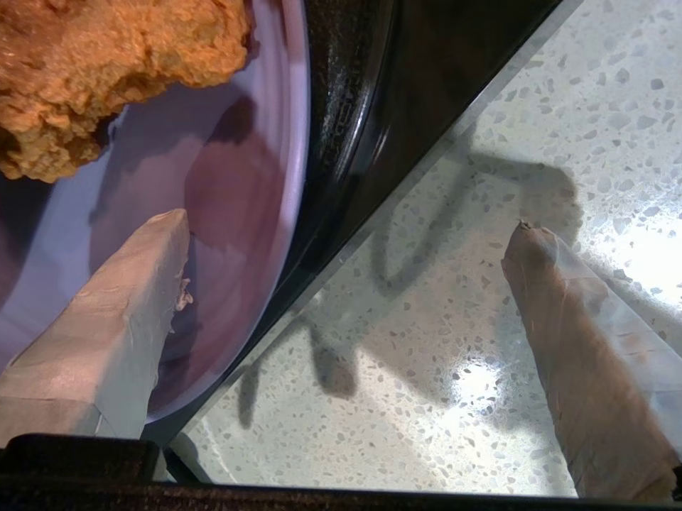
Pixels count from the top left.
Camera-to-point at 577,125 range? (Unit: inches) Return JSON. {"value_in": 5.7}
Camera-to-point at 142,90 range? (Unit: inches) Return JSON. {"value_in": 4.8}
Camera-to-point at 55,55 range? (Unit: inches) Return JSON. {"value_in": 4.5}
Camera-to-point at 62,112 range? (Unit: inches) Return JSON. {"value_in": 4.8}
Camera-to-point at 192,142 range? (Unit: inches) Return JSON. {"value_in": 5.7}
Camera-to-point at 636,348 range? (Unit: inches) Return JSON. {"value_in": 3.6}
